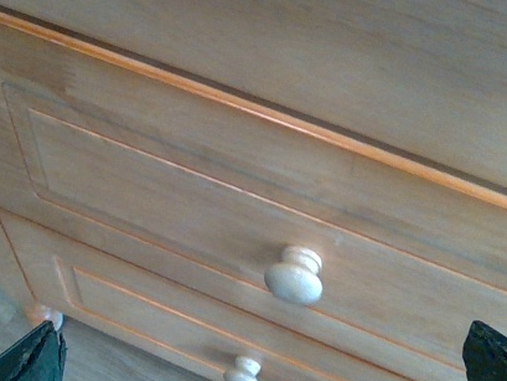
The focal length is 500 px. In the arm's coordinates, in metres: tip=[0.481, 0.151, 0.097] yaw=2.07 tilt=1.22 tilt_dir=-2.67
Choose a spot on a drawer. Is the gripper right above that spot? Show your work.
Drawer: at (161, 191)
Going straight down, the gripper lands: below the image
Error right in the image ≈ -0.025 m
Error up in the image ≈ 0.105 m
Image right, in the arm's axes = (cos(yaw), sin(yaw)) = (cos(2.07), sin(2.07)) = (-0.479, 0.878)
Image up, in the arm's axes = (-sin(yaw), cos(yaw)) = (-0.878, -0.479)
Move = error right × image right + error up × image up = -0.025 × (-0.479, 0.878) + 0.105 × (-0.878, -0.479) = (-0.080, -0.072) m
Goal = tip + move = (0.481, 0.151) + (-0.080, -0.072) = (0.401, 0.079) m
Distance to move = √((-0.080)² + (-0.072)²) = 0.108 m
Lined up (within 0.02 m)? 0.108 ≥ 0.02, so no
